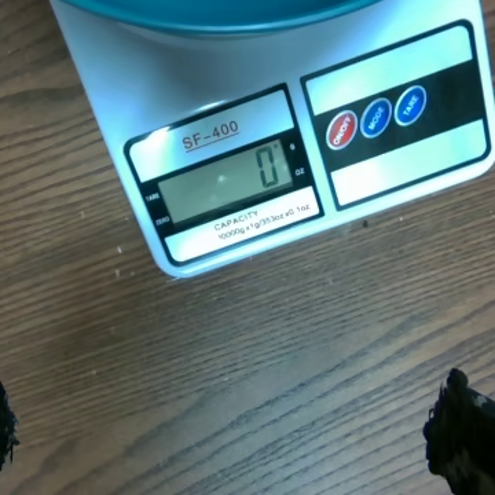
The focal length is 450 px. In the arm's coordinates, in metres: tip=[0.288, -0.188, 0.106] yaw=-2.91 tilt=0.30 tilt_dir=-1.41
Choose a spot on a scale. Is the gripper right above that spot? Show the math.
Scale: at (281, 131)
Spot straight below the gripper: (222, 282)
Error right in the picture ≈ 0.023 m
Error up in the picture ≈ 0.067 m
Picture right, in the arm's axes = (cos(yaw), sin(yaw)) = (cos(-2.91), sin(-2.91)) = (-0.973, -0.230)
Picture up, in the arm's axes = (-sin(yaw), cos(yaw)) = (0.230, -0.973)
Move = error right × picture right + error up × picture up = 0.023 × (-0.973, -0.230) + 0.067 × (0.230, -0.973) = (-0.007, -0.070) m
New position = tip + move = (0.288, -0.188) + (-0.007, -0.070) = (0.281, -0.258) m
Distance to move = √((-0.007)² + (-0.070)²) = 0.070 m
Lined up (within 0.02 m)? 0.070 ≥ 0.02, so no
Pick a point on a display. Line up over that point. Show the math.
Display: at (245, 176)
Spot straight below the gripper: (222, 282)
Error right in the picture ≈ 0.009 m
Error up in the picture ≈ 0.048 m
Picture right, in the arm's axes = (cos(yaw), sin(yaw)) = (cos(-2.91), sin(-2.91)) = (-0.973, -0.230)
Picture up, in the arm's axes = (-sin(yaw), cos(yaw)) = (0.230, -0.973)
Move = error right × picture right + error up × picture up = 0.009 × (-0.973, -0.230) + 0.048 × (0.230, -0.973) = (0.002, -0.049) m
New position = tip + move = (0.288, -0.188) + (0.002, -0.049) = (0.290, -0.237) m
Distance to move = √(0.002² + (-0.049)²) = 0.049 m
Lined up to begin with (within 0.02 m)? 0.049 ≥ 0.02, so no
